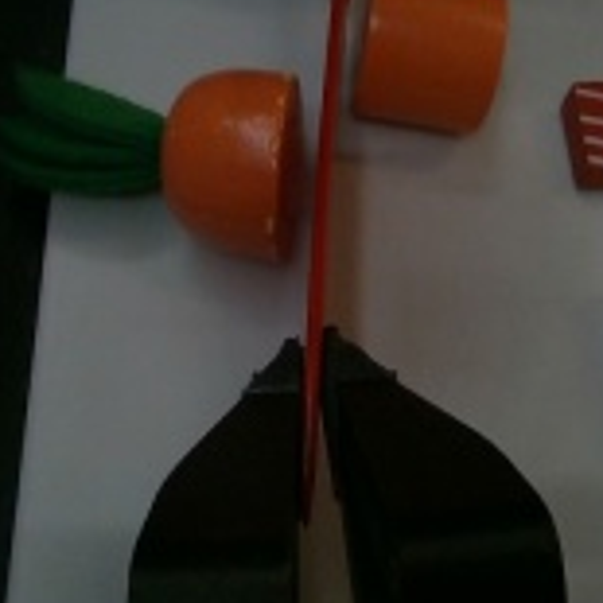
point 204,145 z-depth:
158 mm
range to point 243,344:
180 mm
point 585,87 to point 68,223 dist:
166 mm
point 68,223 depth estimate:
186 mm
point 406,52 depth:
182 mm
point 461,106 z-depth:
188 mm
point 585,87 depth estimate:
194 mm
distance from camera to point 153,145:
181 mm
